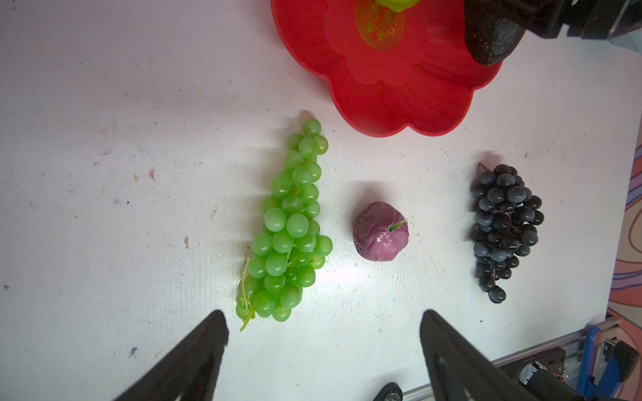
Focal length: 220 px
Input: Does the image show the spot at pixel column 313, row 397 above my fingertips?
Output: no
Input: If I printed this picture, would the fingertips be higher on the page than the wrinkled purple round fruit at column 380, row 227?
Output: no
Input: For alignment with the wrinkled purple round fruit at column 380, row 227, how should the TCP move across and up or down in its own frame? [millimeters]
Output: 57 millimeters right / 35 millimeters down
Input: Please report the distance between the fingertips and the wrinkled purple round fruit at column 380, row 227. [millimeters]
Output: 138 millimeters
